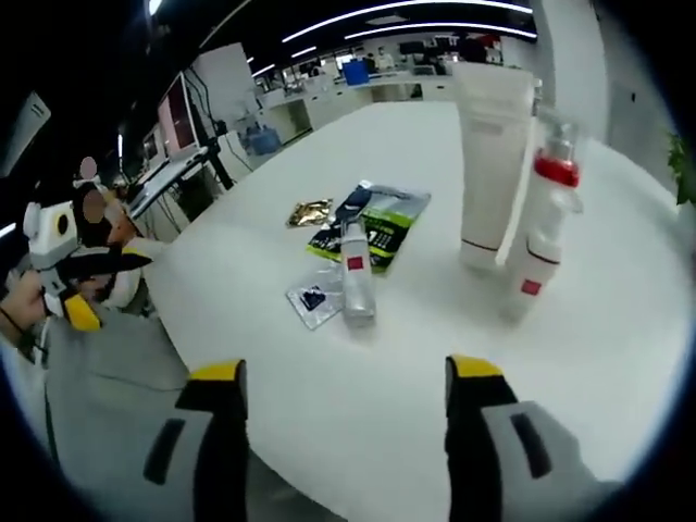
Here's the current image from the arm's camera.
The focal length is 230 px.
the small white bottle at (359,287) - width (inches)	1.0
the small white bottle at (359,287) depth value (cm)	19.1
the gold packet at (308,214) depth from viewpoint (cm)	34.1
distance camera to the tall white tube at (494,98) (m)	0.095
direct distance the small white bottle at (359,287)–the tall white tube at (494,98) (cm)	18.1
